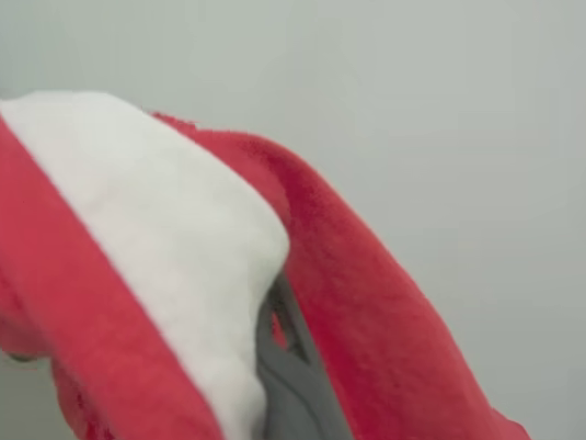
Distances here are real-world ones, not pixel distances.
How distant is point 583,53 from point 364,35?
8.68 inches

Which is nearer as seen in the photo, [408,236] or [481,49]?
[481,49]

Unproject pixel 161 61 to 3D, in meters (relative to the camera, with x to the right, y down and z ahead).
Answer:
(-0.185, -0.218, 0.736)

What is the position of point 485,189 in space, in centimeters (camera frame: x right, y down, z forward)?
(21.0, -3.4, 61.6)

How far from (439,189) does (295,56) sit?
236mm

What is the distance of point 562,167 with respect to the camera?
0.57m

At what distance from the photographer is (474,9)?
1.857 ft

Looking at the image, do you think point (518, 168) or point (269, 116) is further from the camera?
point (269, 116)

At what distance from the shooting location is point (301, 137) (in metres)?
0.69

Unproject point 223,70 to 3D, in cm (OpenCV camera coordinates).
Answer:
(-9.4, -19.6, 70.8)

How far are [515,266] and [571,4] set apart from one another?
27.3cm

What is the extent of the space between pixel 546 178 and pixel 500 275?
124mm

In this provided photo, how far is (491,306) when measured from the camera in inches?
25.83

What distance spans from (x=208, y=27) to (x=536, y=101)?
1.310 feet

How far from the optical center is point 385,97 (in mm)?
635

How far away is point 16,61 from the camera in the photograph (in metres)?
0.83

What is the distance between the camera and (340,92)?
2.155 feet

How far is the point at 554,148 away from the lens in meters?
0.57

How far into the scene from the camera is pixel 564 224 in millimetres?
590

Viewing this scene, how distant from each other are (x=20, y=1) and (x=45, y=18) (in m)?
0.05
